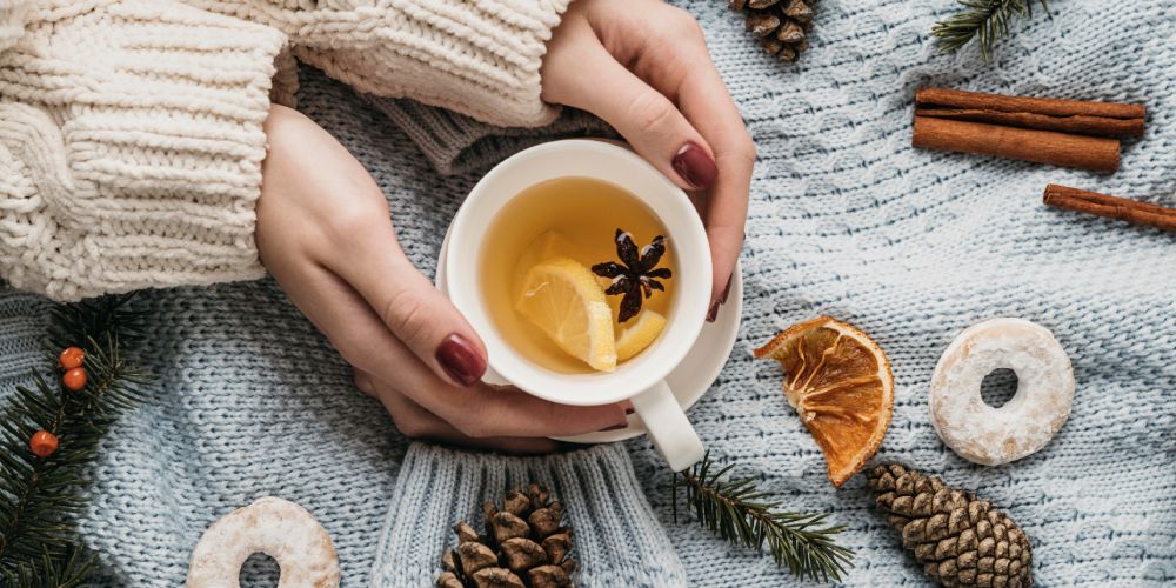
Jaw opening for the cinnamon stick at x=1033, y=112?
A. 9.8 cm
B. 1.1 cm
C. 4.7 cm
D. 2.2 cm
B.
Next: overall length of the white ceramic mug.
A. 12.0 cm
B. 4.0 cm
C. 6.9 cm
A.
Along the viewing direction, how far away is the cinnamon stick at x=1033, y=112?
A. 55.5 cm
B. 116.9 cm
A.
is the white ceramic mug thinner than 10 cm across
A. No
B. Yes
B.
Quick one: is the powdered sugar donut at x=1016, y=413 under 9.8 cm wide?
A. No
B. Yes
B.
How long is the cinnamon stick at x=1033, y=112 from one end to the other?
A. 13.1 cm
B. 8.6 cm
B.
